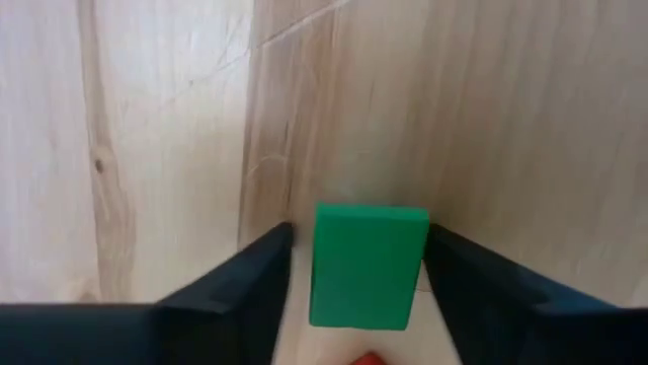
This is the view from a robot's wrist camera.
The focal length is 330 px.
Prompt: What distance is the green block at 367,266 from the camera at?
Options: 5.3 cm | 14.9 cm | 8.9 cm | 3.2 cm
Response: 8.9 cm

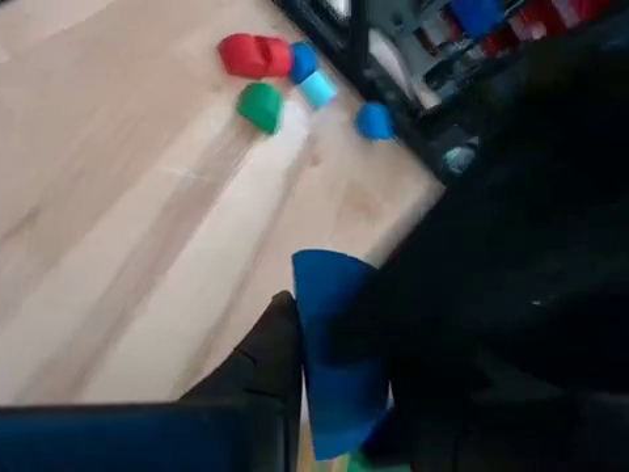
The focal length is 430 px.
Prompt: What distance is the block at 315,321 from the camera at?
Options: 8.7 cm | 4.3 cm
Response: 8.7 cm

